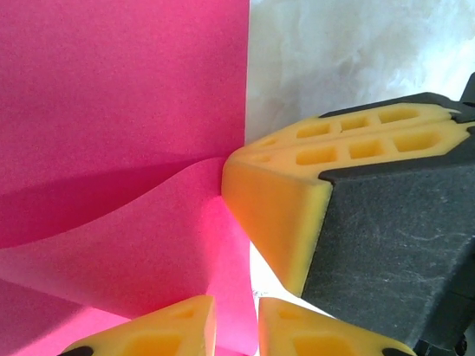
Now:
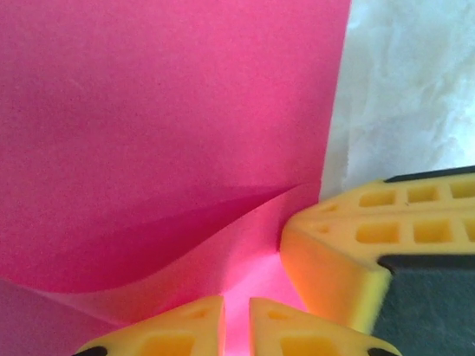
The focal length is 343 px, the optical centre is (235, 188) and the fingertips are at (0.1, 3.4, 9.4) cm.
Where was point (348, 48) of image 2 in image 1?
[253, 23]
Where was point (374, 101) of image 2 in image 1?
[289, 75]
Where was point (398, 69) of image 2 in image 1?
[310, 44]
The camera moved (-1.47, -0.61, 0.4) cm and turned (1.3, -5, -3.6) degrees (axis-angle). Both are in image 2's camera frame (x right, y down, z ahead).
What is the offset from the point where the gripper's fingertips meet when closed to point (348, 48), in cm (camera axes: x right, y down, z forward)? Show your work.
In image 1: (253, 23)
Lens distortion: small
Corrected for the turn = (253, 23) rotated by (-1.3, 5, 3.6) degrees = (293, 33)
Parallax in x = 293 − 348 = -55 px
Pixels from centre = 293 − 235 = 58 px
Depth = (focal length × move right − pixels from centre × move ahead) / parallax = (343 × (-1.47) − 58 × 0.4) / (-55) = (-504.21 − 23.2) / (-55) = -527.41 / (-55) = 9.6 cm
Right of the camera = (x − centre x) × depth / focal length = (348 − 235) × 9.6 / 343 = 3.2 cm
Down from the camera = (y − centre y) × depth / focal length = (48 − 188) × 9.6 / 343 = -3.9 cm
Offset = (right, down, depth) − fingertips = (3.2, -3.9, 9.6) − (0.1, 3.4, 9.4) = (3.1, -7.3, 0.2) cm
Would closing now pinch that exact spot? no
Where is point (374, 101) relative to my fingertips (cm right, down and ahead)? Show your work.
In image 1: (289, 75)
Lens distortion: small
Corrected for the turn = (289, 75) rotated by (-1.3, 5, 3.6) degrees = (327, 86)
Parallax in x = 327 − 374 = -47 px
Pixels from centre = 327 − 235 = 92 px
Depth = (focal length × move right − pixels from centre × move ahead) / parallax = (343 × (-1.47) − 92 × 0.4) / (-47) = (-504.21 − 36.8) / (-47) = -541.01 / (-47) = 11.5 cm
Right of the camera = (x − centre x) × depth / focal length = (374 − 235) × 11.5 / 343 = 4.7 cm
Down from the camera = (y − centre y) × depth / focal length = (101 − 188) × 11.5 / 343 = -2.9 cm
Offset = (right, down, depth) − fingertips = (4.7, -2.9, 11.5) − (0.1, 3.4, 9.4) = (4.6, -6.3, 2.1) cm
Would closing now pinch that exact spot? no
